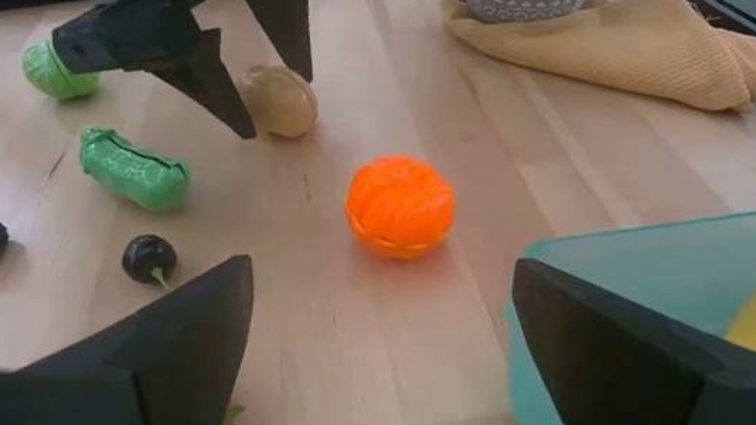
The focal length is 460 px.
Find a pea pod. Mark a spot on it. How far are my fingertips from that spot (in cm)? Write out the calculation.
Where the fingertips would meet: at (387, 288), depth ≈ 10.9 cm
Pea pod: at (143, 177), depth ≈ 24.8 cm
Ahead = object depth - fingertip depth = 24.8 - 10.9 = 13.9 cm
Right of the fingertips ≈ -11.8 cm
Down from the fingertips ≈ -3.6 cm
Total distance = sqrt(ahead^2 + right^2 + down^2) = sqrt(13.9^2 + (-11.8)^2 + (-3.6)^2) = 18.6 cm
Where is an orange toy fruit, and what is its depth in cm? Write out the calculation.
Position in the image: (402, 194)
Opposite edges: (346, 207), (453, 207)
Apparent size = 453 - 346 = 107 px
True size ≈ 5.0 cm
Depth = focal length * true size / apparent size = 460 * 5.0 / 107 = 21.5 cm
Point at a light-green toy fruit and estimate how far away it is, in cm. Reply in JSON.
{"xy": [65, 85], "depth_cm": 33.9}
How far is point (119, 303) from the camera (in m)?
0.227
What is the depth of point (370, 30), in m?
0.398
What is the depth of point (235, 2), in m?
0.463
